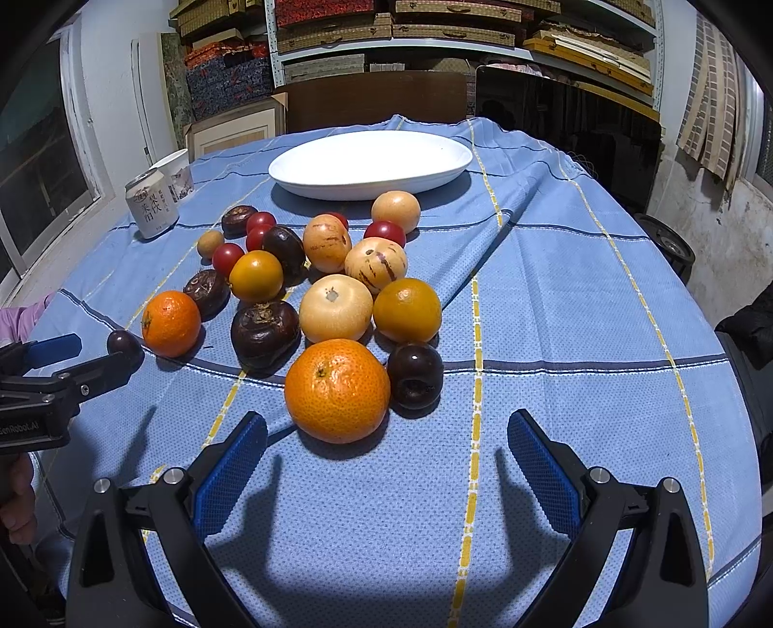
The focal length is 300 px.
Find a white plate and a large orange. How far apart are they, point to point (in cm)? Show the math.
White plate: pixel (363, 164), depth: about 37.2 cm
Large orange: pixel (336, 387), depth: about 11.5 cm
Gap across the image: about 25.4 cm
Depth gap = 37.2 - 11.5 = 25.7 cm
Distance = sqrt(gap across the image^2 + depth gap^2) = sqrt(25.4^2 + 25.7^2) = 36.1 cm
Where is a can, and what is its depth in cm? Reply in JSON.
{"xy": [151, 204], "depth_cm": 27.3}
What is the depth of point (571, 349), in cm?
16.4
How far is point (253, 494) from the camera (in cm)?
11.7
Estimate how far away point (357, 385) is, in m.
0.117
